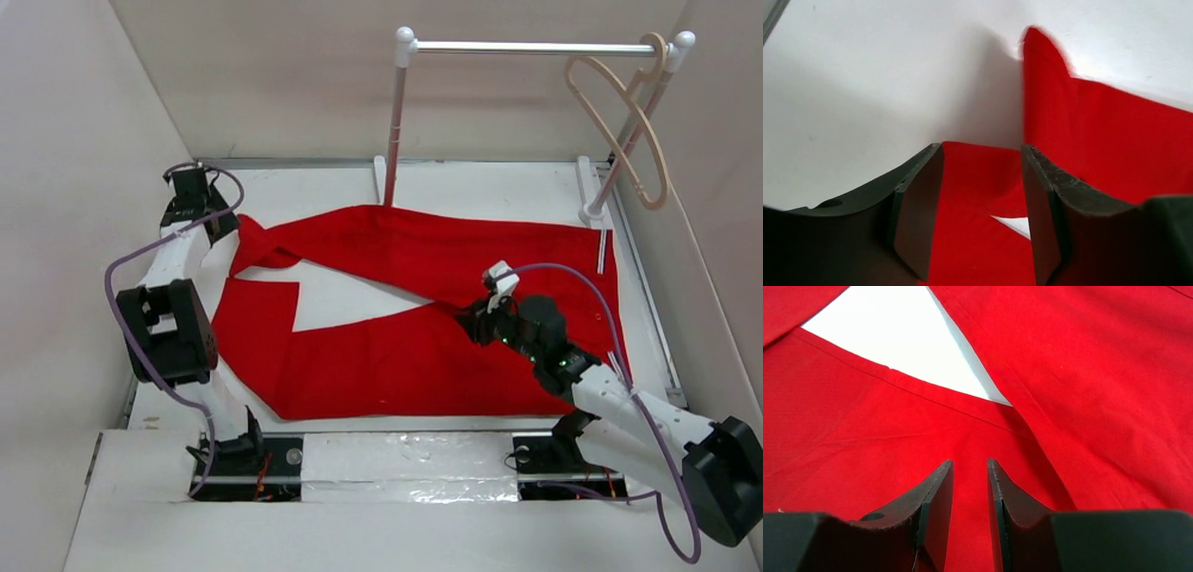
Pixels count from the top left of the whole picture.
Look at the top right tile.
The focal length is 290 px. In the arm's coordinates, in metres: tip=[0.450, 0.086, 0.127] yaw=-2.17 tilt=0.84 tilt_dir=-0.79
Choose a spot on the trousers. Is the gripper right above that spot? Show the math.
Trousers: pixel (1108, 128)
Spot straight below the gripper: (961, 127)
Offset right in the image ≈ 0.142 m
Offset up in the image ≈ -0.005 m
Image right, in the arm's axes = (cos(yaw), sin(yaw)) = (cos(-2.17), sin(-2.17)) = (-0.564, -0.826)
Image up, in the arm's axes = (-sin(yaw), cos(yaw)) = (0.826, -0.564)
Move = offset right × image right + offset up × image up = 0.142 × (-0.564, -0.826) + (-0.005) × (0.826, -0.564) = (-0.084, -0.114) m
New position = tip + move = (0.450, 0.086) + (-0.084, -0.114) = (0.366, -0.028) m
Length of the move = √((-0.084)² + (-0.114)²) = 0.142 m
Lined up (within 0.02 m)? 0.142 ≥ 0.02, so no
